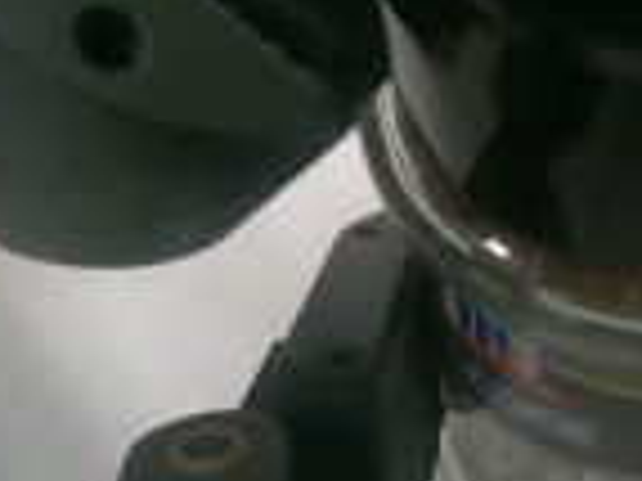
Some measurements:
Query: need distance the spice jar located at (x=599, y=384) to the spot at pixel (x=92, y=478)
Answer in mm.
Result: The distance separating the spice jar located at (x=599, y=384) and the spot at pixel (x=92, y=478) is roughly 97 millimetres.
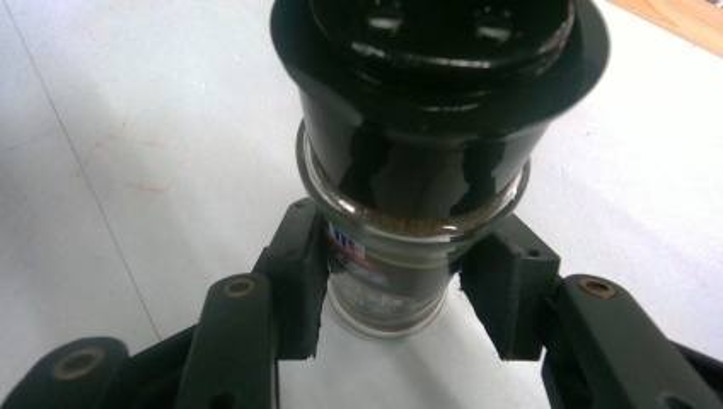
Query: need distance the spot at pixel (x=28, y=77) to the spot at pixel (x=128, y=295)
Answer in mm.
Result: The distance separating the spot at pixel (x=28, y=77) and the spot at pixel (x=128, y=295) is roughly 144 millimetres.
